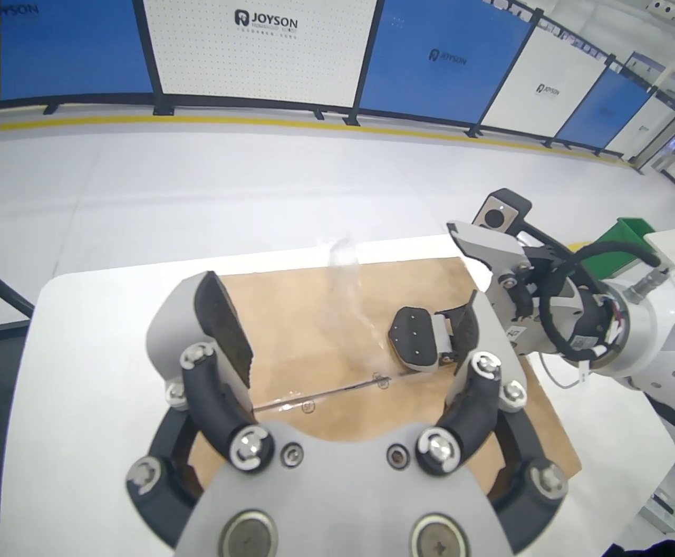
**what depth is the spot at pixel (408, 164) at
(1) 3.28 m
(2) 2.08 m
(3) 1.31 m**
2

**What's the camera's distance to the spot at pixel (563, 372)?
(1) 0.98 m
(2) 0.20 m
(3) 0.45 m**
3

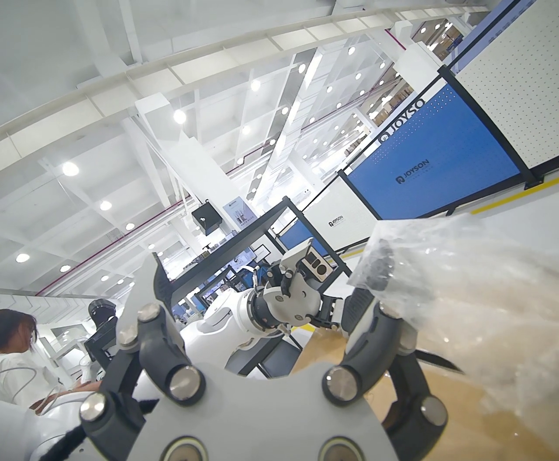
**what depth is the spot at pixel (125, 419) at
(1) 0.01 m
(2) 0.11 m
(3) 0.03 m
(4) 0.05 m**
4

**What's the camera's distance to the spot at pixel (107, 428)?
(1) 0.07 m
(2) 0.04 m
(3) 0.05 m
(4) 0.11 m**
3

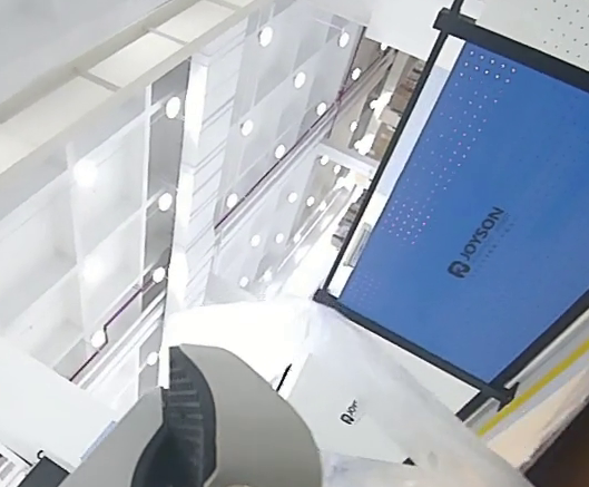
**what depth is the spot at pixel (291, 419) at
(1) 0.03 m
(2) 0.01 m
(3) 0.10 m
(4) 0.05 m**
3

**What's the camera's distance to the spot at pixel (133, 463)?
(1) 0.14 m
(2) 0.09 m**
2

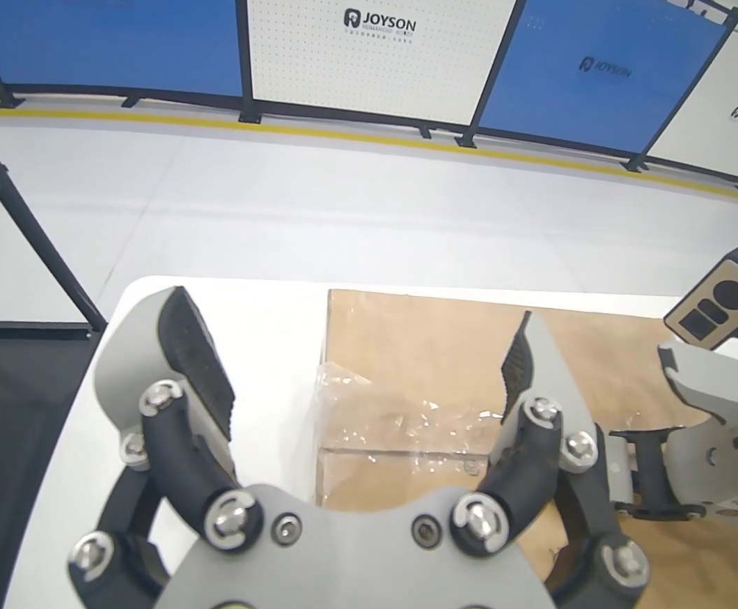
**what depth is the spot at pixel (249, 409) at
(1) 0.17 m
(2) 0.35 m**
2

**What's the camera's distance to the box at (444, 339)?
(1) 0.13 m
(2) 0.25 m**
2

